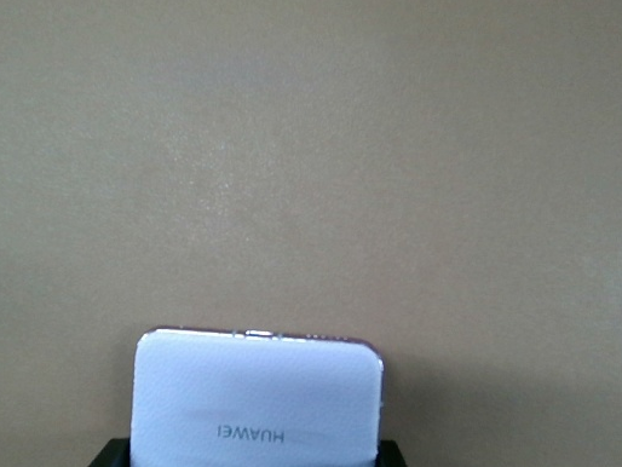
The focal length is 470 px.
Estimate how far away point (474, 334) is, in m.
0.15
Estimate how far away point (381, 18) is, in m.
0.15
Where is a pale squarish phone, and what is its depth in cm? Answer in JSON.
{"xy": [255, 424], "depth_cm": 13.6}
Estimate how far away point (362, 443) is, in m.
0.14
